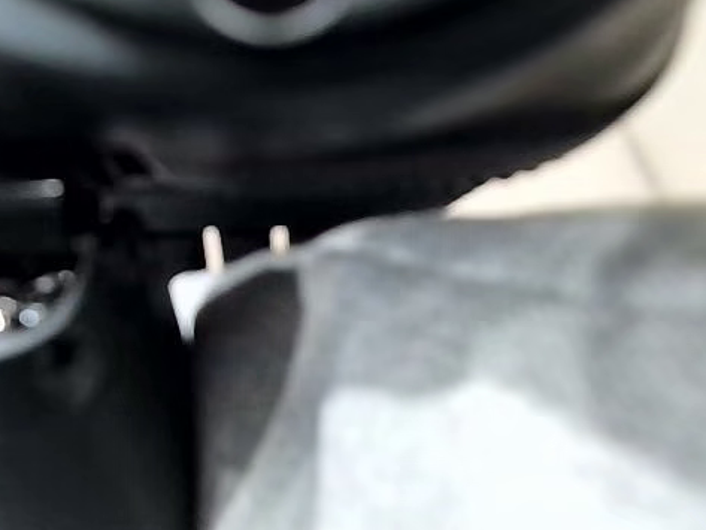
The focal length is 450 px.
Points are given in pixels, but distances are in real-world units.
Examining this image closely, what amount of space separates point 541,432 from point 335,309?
0.033m

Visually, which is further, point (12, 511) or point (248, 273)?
point (248, 273)

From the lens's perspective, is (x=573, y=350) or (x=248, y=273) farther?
(x=248, y=273)

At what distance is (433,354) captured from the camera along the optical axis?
0.221ft

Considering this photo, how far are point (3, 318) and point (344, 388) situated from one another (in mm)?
51

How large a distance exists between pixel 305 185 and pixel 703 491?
0.206 feet

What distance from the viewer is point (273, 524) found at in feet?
0.199

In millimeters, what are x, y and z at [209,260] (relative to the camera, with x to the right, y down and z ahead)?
(-38, -1, 116)

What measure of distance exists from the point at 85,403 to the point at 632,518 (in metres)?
0.072

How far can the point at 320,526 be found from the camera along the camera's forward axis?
5.9 cm

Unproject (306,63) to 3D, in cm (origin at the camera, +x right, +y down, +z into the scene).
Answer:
(-0.5, -2.1, 5.1)

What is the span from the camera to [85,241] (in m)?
0.061

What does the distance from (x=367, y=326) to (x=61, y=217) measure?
0.152 feet

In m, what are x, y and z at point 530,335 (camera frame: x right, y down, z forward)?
(0.025, 0.010, 0.068)

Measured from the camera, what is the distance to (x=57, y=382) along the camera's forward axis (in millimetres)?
56

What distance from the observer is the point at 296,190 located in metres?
0.067

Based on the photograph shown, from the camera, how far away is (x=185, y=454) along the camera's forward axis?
2.86 inches

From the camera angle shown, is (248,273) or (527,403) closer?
(527,403)

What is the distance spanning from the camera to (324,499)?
61 mm

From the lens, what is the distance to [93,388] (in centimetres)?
5.9

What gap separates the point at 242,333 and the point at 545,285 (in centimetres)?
4.9
